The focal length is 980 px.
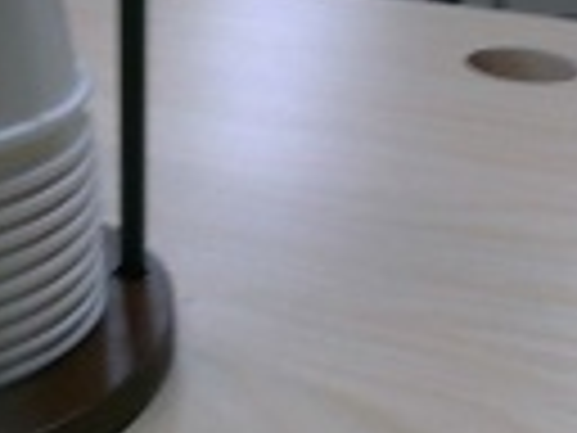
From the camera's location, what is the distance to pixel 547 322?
24.8 centimetres

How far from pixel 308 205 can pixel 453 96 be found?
4.68 inches

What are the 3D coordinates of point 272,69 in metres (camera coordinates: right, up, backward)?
(-0.007, 0.062, -0.419)

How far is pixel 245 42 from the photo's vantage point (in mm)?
451

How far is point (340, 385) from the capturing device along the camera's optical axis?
0.221m

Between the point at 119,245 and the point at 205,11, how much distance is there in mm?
267

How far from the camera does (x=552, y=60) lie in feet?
1.477

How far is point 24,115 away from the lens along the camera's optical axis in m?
0.181

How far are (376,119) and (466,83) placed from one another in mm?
62

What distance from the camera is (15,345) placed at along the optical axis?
195 mm

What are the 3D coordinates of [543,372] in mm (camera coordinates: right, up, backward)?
(59, -36, -229)

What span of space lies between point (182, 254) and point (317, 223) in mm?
44

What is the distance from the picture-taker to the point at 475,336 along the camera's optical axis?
9.50 inches

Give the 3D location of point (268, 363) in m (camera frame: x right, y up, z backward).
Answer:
(-0.005, -0.034, -0.229)

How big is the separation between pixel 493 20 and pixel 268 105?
0.557 feet

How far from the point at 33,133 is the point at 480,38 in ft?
1.069

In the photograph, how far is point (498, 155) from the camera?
1.131 ft

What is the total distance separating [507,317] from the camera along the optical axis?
0.821ft
